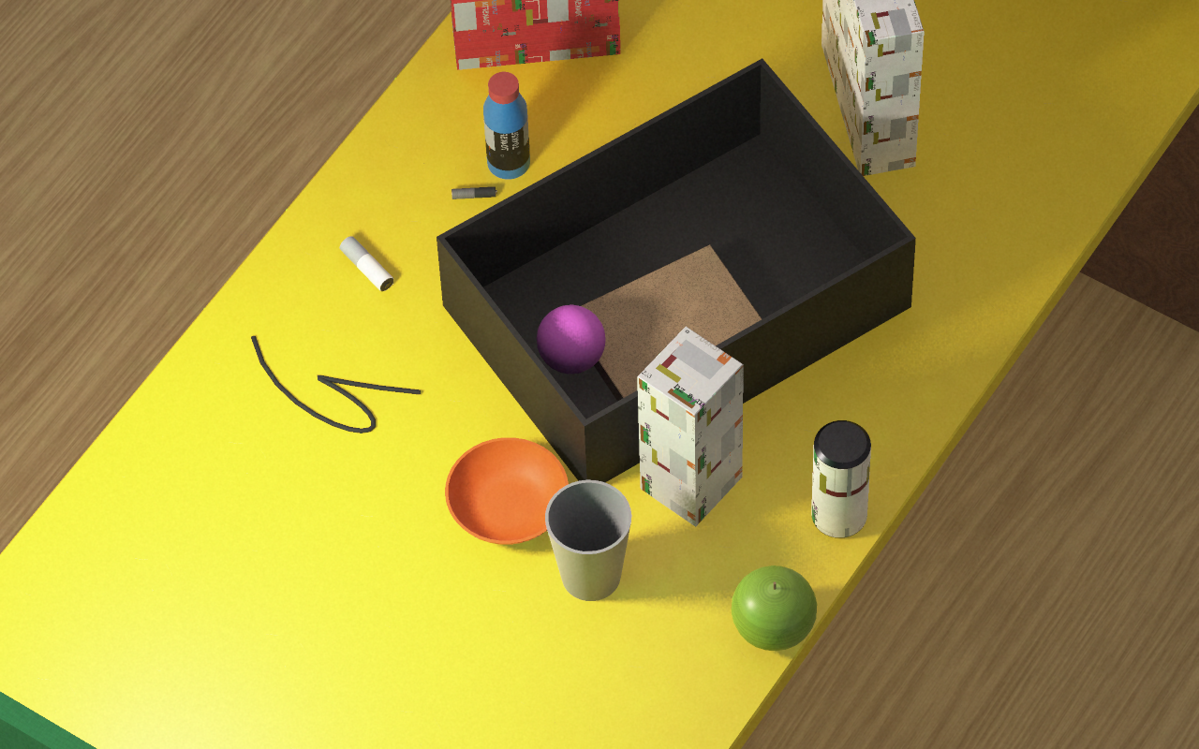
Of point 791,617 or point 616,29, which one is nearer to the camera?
point 791,617

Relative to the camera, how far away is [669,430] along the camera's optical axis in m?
4.102

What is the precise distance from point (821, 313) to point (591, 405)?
242mm

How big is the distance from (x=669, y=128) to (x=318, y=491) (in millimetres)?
500

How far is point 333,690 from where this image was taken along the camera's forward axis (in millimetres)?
4125

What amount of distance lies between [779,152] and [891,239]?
0.202 meters

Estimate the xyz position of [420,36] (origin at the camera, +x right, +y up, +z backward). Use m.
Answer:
(-0.220, 0.415, -5.433)

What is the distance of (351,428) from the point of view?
427.5cm

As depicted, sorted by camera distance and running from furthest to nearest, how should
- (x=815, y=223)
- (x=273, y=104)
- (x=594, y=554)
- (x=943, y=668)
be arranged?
1. (x=273, y=104)
2. (x=943, y=668)
3. (x=815, y=223)
4. (x=594, y=554)

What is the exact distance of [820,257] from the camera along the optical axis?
437.3cm

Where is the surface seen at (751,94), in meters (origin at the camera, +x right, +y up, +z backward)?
(0.151, 0.278, -4.389)

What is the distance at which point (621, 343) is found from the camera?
429.4 centimetres

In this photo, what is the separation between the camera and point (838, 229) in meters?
4.390

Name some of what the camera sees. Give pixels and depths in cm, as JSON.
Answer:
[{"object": "box", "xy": [690, 426], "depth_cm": 406.5}]

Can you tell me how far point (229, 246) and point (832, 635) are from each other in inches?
34.84

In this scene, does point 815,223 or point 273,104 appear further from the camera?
point 273,104

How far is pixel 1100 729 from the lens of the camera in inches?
192.66

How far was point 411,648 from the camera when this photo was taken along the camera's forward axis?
163.30 inches
